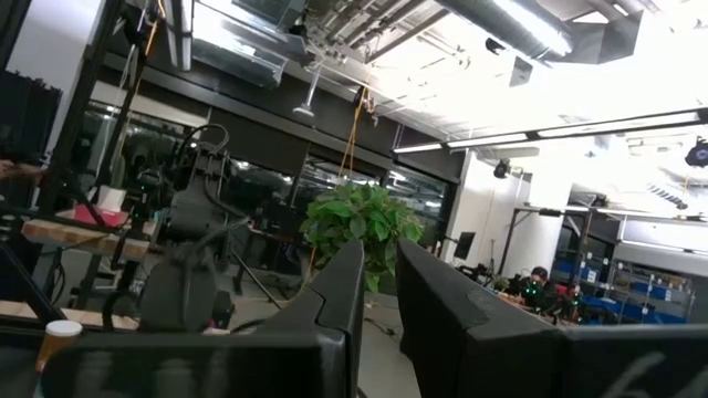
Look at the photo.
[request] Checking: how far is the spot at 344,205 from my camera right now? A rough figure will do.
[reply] 59 cm
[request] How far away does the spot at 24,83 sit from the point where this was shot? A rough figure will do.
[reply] 311 cm
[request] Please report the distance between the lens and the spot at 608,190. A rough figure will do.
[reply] 449 cm
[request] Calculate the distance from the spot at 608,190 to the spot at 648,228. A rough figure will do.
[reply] 65 cm
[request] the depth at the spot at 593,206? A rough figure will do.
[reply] 454 cm
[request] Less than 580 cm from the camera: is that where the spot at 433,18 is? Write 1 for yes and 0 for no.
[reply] 1
